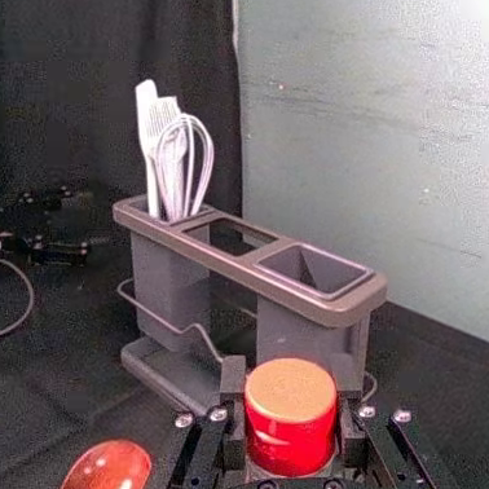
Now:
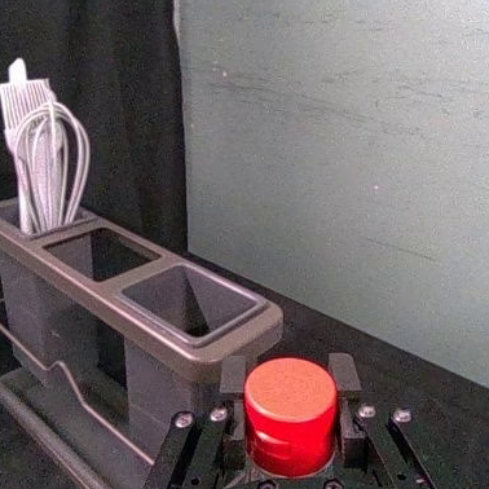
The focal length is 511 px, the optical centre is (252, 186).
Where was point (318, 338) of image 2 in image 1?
[382, 318]
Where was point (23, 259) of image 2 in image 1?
[165, 241]
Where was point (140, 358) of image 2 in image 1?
[274, 312]
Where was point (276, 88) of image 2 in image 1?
[331, 99]
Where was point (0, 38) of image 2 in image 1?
[82, 57]
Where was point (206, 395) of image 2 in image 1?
[331, 340]
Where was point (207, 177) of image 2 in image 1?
[263, 183]
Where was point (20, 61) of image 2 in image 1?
[150, 83]
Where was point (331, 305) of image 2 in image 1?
hidden
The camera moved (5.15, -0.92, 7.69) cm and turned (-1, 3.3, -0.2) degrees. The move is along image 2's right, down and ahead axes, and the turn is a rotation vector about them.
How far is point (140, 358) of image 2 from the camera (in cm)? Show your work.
Same point in image 1: (274, 312)
Lens distortion: small
Corrected for the turn = (274, 312) rotated by (1, -3.3, 0.2) degrees = (244, 303)
Shift in x = 244 - 140 = 104 px
Pixels from centre = 244 - 252 = -8 px
Depth = (focal length · move right - pixels from centre · move ahead) / shift = (511 · 5.15 - (-8) · 7.69) / 104 = (2631.65 - (-61.52)) / 104 = 2693.17 / 104 = 25.9 cm
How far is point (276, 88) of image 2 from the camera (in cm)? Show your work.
Same point in image 1: (331, 99)
Lens distortion: small
Corrected for the turn = (331, 99) rotated by (1, -3.3, 0.2) degrees = (302, 91)
Shift in x = 302 - 276 = 26 px
Pixels from centre = 302 - 252 = 50 px
Depth = (focal length · move right - pixels from centre · move ahead) / shift = (511 · 5.15 - 50 · 7.69) / 26 = (2631.65 - 384.5) / 26 = 2247.15 / 26 = 86.4 cm
